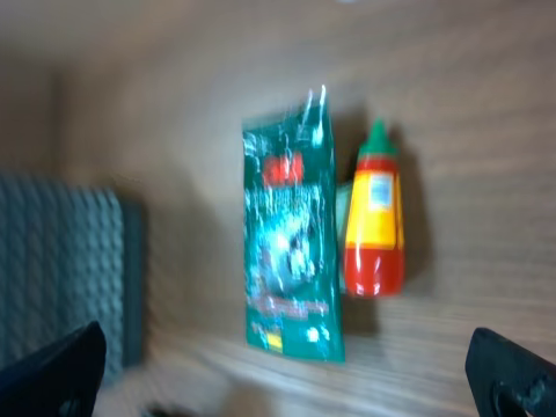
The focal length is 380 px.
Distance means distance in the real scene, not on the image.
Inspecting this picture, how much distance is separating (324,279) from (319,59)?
0.905 ft

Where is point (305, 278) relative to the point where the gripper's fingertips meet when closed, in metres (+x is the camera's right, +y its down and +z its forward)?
(0.028, 0.043, 0.320)

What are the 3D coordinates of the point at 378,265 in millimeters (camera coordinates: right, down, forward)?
(97, 55, 360)

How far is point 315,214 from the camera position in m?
0.414

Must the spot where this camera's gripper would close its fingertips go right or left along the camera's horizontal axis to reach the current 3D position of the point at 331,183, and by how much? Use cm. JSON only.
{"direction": "right", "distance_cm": 5.7}

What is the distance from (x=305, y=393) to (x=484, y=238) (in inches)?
11.27

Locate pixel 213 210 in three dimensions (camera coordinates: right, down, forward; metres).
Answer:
(-0.098, 0.003, 0.581)

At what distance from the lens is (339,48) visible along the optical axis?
0.458 meters

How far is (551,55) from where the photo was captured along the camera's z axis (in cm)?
32.8

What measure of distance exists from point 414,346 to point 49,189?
0.541m

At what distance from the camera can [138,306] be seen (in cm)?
68.2

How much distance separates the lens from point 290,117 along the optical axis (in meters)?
0.453

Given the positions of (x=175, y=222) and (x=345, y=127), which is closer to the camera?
(x=345, y=127)

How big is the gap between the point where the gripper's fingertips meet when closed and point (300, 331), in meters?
0.342

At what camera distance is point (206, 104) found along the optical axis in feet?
1.969

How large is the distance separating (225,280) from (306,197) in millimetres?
215

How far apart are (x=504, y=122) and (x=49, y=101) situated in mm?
1001

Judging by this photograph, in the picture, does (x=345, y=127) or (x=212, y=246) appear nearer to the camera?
(x=345, y=127)

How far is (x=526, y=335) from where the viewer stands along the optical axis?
1.090 feet

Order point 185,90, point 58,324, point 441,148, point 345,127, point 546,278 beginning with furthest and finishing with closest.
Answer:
point 185,90
point 58,324
point 345,127
point 441,148
point 546,278

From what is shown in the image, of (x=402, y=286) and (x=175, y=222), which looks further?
(x=175, y=222)

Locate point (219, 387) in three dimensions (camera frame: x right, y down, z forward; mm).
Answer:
(-87, 267, 561)

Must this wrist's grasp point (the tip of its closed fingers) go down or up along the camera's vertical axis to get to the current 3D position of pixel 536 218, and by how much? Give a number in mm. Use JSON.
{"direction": "up", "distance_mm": 26}

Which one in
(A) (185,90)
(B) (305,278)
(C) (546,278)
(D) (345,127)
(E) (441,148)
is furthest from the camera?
(A) (185,90)

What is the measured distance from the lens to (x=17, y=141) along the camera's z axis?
88.3 centimetres

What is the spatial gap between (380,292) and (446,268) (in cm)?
7.6

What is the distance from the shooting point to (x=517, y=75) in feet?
1.126
